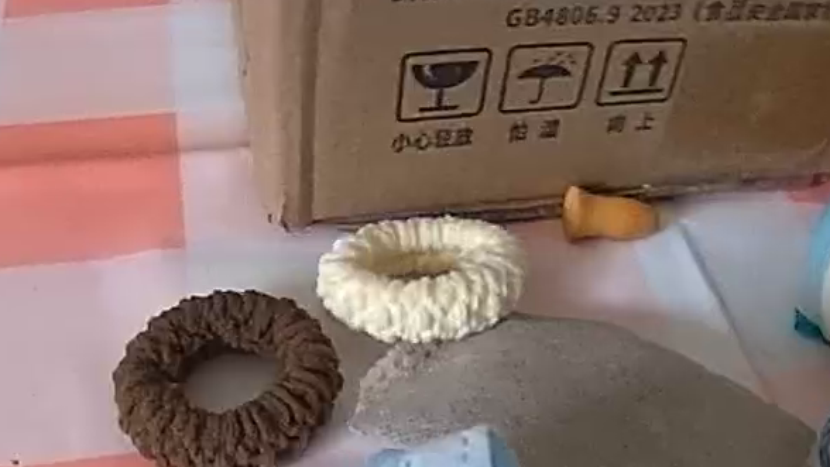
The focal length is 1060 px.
Moving sideways, through which edge could the open cardboard box located at x=651, y=68 leave the frame only after the longer trip: right or left?
Answer:
left
In a Ken Burns effect going from the brown scrunchie located at x=227, y=385 to the cream scrunchie located at x=418, y=280, does the view drift left or right?
Answer:
right
The open cardboard box located at x=651, y=68 lands on which side, left or right, if the image is flipped side-to-side?
Answer:
left
Shove the brown scrunchie located at x=227, y=385 away from the cream scrunchie located at x=418, y=280: does it go right or left in this picture?
Answer:
left
